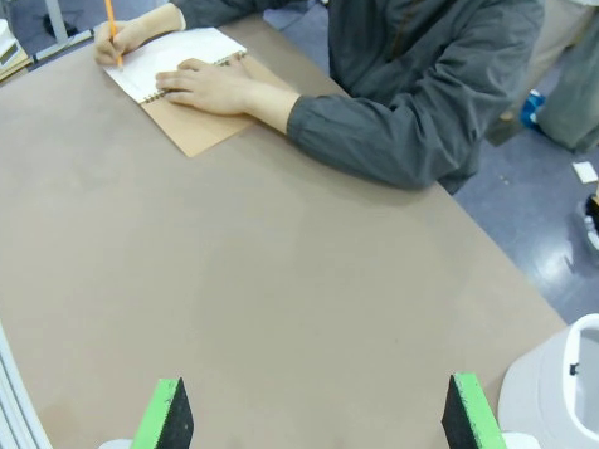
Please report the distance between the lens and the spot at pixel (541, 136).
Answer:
Around 206 cm.
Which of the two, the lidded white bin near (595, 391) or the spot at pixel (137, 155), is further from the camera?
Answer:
The spot at pixel (137, 155).
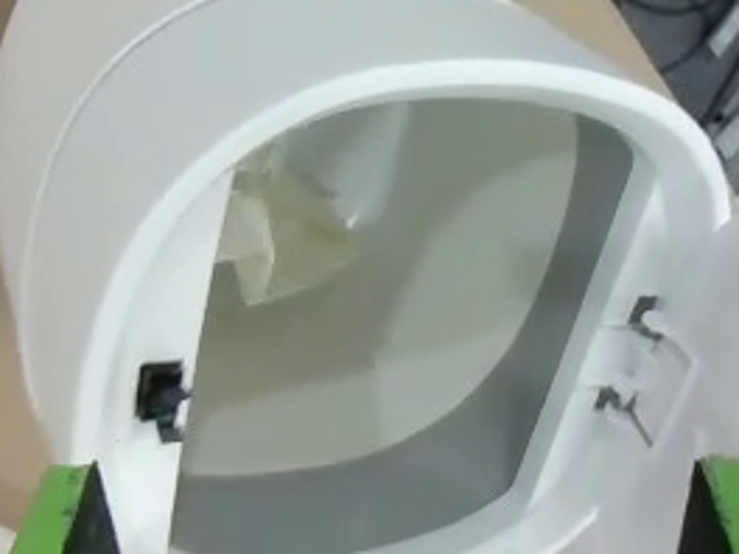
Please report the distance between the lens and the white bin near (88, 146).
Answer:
Around 16 cm.
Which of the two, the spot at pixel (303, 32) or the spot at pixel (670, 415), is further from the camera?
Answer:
The spot at pixel (670, 415).
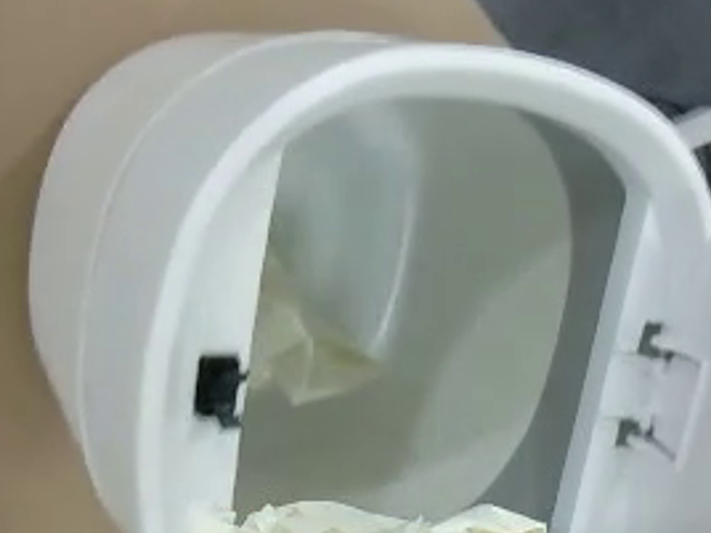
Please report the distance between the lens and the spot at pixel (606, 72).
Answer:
Around 147 cm.
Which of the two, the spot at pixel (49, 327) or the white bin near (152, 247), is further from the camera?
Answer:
The spot at pixel (49, 327).
